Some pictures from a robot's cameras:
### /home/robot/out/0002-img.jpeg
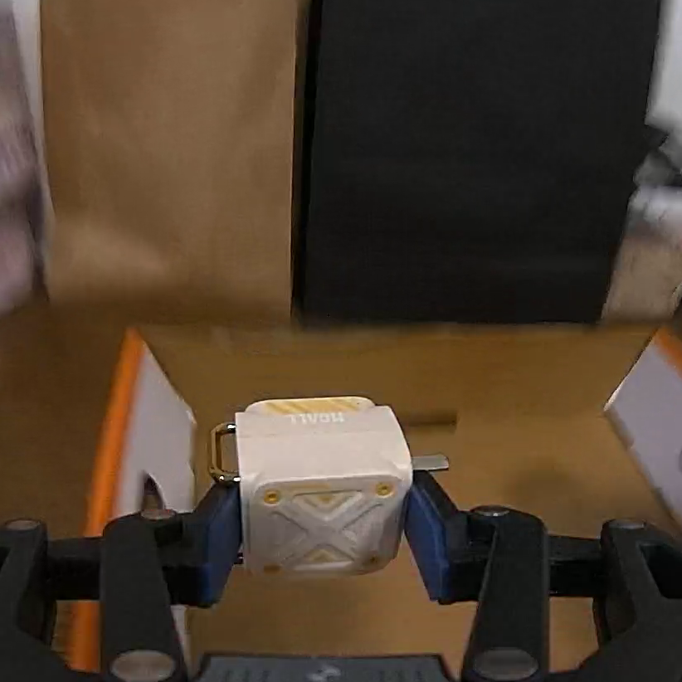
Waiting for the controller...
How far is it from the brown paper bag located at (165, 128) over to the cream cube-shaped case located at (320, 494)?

Approx. 14.7 inches.

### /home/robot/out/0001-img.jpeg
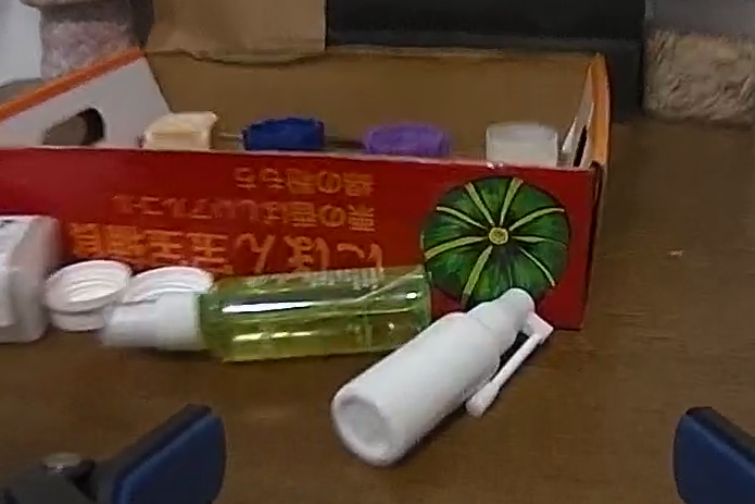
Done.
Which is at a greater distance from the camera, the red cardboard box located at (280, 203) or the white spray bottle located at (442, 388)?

The red cardboard box.

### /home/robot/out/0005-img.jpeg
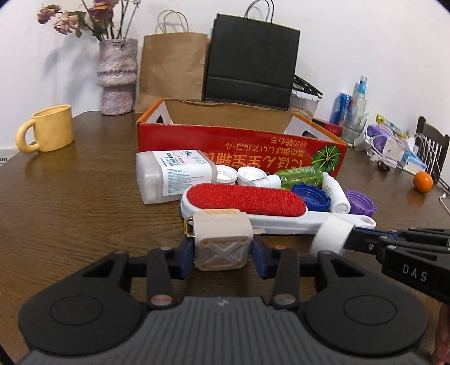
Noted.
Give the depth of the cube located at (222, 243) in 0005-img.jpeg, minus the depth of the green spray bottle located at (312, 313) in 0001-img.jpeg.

-6.3 inches.

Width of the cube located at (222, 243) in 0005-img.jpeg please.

Approx. 1.6 inches.

